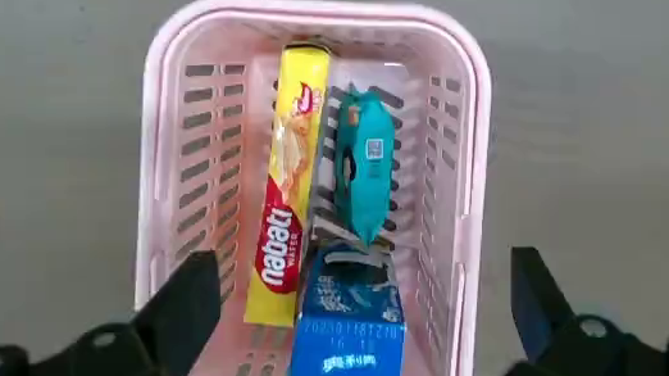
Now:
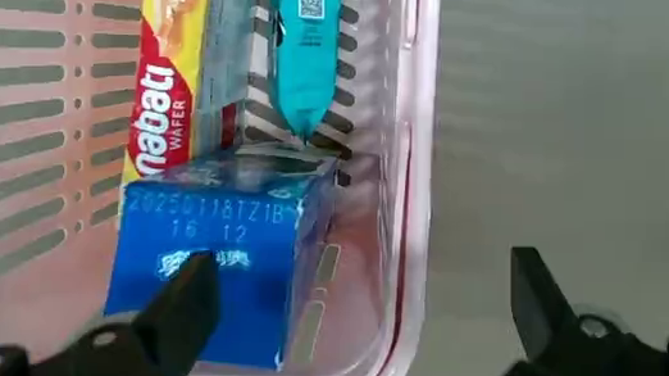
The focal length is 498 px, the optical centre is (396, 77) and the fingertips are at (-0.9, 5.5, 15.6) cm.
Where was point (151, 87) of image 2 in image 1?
[275, 224]
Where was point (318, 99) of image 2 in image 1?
[378, 216]
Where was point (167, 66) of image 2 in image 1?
[287, 210]
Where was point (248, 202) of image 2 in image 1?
[375, 326]
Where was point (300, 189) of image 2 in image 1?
[397, 308]
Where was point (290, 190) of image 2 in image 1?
[393, 312]
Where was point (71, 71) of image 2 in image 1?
[209, 206]
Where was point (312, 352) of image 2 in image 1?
out of view
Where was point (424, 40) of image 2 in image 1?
[475, 215]
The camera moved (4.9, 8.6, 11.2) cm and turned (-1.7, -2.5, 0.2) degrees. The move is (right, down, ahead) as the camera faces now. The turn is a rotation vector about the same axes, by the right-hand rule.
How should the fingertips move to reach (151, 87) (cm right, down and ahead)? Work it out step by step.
In image 1: (275, 224)
Lens distortion: small
Without the rotation = (275, 224) rotated by (1.7, 2.5, -0.2) degrees = (299, 207)
Parallax in x = 299 − 151 = 148 px
Pixels from centre = 299 − 396 = -97 px
Depth = (focal length × move right − pixels from centre × move ahead) ÷ parallax = (498 × 4.9 − (-97) × 11.2) ÷ 148 = (2440.2 − (-1086.4)) ÷ 148 = 3526.6 ÷ 148 = 23.8 cm
Right of the camera = (x − centre x) × depth ÷ focal length = (151 − 396) × 23.8 ÷ 498 = -11.7 cm
Down from the camera = (y − centre y) × depth ÷ focal length = (87 − 77) × 23.8 ÷ 498 = 0.5 cm
Offset = (right, down, depth) − fingertips = (-11.7, 0.5, 23.8) − (-0.9, 5.5, 15.6) = (-10.8, -5.0, 8.2) cm
Is that point where the fingertips would close? no
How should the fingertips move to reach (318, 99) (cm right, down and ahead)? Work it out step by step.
In image 1: (378, 216)
Lens distortion: small
Without the rotation = (378, 216) rotated by (1.7, 2.5, -0.2) degrees = (400, 200)
Parallax in y = 200 − 99 = 101 px
Pixels from centre = 200 − 77 = 123 px
Depth = (focal length × move down − pixels from centre × move ahead) ÷ parallax = (498 × 8.6 − 123 × 11.2) ÷ 101 = (4282.8 − 1377.6) ÷ 101 = 2905.2 ÷ 101 = 28.8 cm
Right of the camera = (x − centre x) × depth ÷ focal length = (318 − 396) × 28.8 ÷ 498 = -4.5 cm
Down from the camera = (y − centre y) × depth ÷ focal length = (99 − 77) × 28.8 ÷ 498 = 1.3 cm
Offset = (right, down, depth) − fingertips = (-4.5, 1.3, 28.8) − (-0.9, 5.5, 15.6) = (-3.6, -4.2, 13.2) cm
Is that point where the fingertips would close? no
